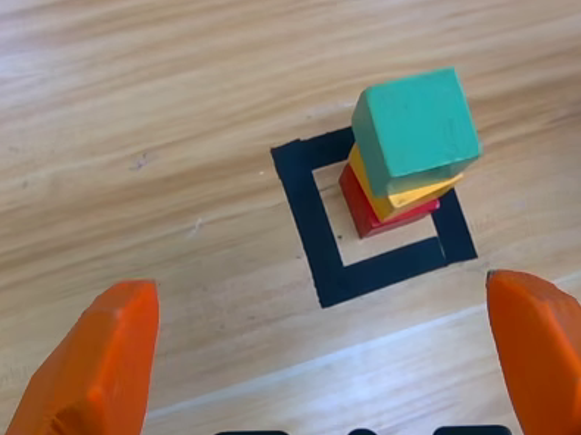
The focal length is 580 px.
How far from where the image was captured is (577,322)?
0.11 m

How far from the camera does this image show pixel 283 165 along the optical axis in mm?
360

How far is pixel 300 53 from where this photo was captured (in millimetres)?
376

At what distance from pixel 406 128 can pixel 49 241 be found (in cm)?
22.2

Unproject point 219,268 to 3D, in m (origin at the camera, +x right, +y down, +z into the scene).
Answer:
(-0.042, 0.031, 0.345)

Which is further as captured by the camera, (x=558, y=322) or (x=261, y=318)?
(x=261, y=318)

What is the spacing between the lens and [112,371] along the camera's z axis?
0.333ft

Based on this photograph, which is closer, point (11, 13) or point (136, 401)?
point (136, 401)

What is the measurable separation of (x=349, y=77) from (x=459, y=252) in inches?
5.11

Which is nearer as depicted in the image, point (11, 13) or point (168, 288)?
point (168, 288)

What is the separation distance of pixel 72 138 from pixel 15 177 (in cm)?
4.1

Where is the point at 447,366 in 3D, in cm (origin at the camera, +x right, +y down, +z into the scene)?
(9.4, 8.9, 34.0)

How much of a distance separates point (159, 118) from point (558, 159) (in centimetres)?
25.2

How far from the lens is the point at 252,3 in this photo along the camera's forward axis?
38.1 cm

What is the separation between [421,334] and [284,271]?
9.0 centimetres

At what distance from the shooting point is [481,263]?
0.35 meters

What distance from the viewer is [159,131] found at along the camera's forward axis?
0.36 m

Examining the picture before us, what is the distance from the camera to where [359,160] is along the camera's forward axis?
0.31 metres

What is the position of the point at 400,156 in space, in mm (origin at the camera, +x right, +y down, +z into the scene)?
(45, -25, 239)

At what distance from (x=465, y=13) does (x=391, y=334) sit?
21.4 centimetres

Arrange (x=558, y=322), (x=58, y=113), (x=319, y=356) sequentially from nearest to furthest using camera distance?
(x=558, y=322)
(x=319, y=356)
(x=58, y=113)

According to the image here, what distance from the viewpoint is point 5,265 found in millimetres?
339

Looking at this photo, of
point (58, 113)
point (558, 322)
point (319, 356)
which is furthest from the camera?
point (58, 113)
